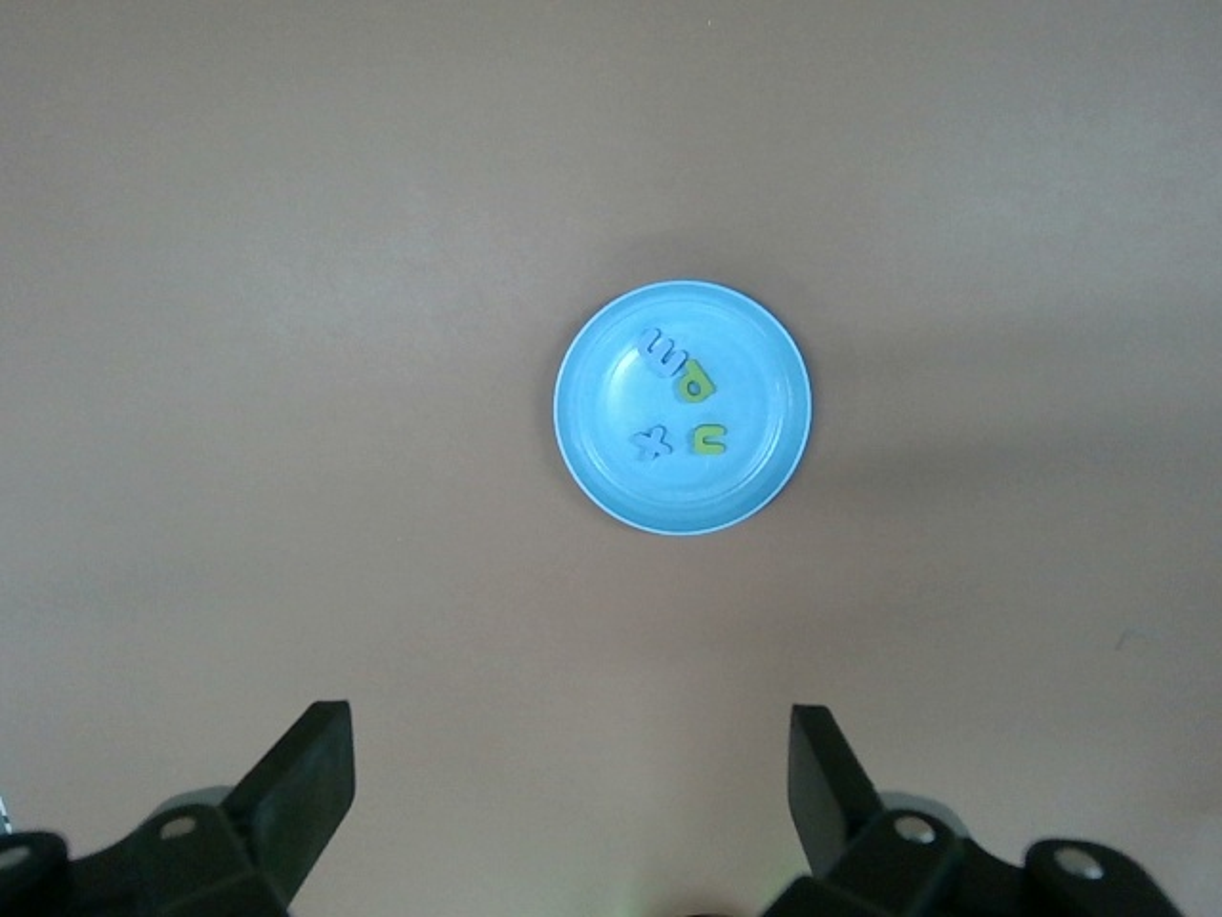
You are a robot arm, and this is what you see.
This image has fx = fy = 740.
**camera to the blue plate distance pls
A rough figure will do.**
0.60 m

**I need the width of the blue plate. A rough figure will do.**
0.20 m

